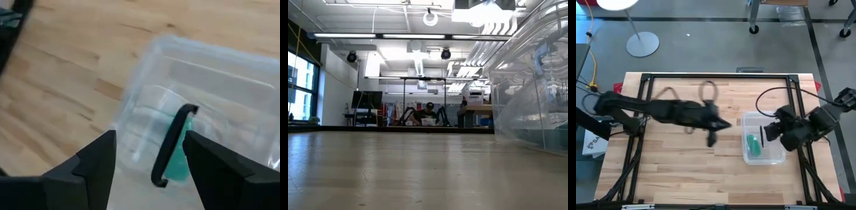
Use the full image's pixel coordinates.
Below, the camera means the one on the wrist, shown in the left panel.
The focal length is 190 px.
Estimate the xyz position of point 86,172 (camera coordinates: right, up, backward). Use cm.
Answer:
(-1.8, -2.2, -6.1)

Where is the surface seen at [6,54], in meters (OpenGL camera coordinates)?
(-0.429, 0.163, -0.586)

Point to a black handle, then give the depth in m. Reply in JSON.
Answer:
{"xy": [171, 145], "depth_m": 0.192}

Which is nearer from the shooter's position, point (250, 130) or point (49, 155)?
point (250, 130)

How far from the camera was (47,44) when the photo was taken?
1.776 feet

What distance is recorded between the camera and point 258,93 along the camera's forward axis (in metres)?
0.338

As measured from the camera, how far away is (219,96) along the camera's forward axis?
359 mm

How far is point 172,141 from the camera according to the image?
0.193 metres

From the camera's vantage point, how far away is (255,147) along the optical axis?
0.326m

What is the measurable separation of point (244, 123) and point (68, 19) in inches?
20.21

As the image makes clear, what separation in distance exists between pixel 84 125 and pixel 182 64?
0.869ft

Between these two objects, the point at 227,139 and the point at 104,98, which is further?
the point at 104,98

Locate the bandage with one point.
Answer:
(181, 160)

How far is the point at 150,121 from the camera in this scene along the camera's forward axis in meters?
0.397

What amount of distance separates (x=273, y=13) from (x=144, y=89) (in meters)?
0.279

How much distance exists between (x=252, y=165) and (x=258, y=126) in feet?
1.020

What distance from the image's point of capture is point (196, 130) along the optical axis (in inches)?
14.30

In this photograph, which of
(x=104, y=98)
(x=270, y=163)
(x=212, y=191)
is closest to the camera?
(x=212, y=191)

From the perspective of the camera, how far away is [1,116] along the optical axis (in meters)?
0.559
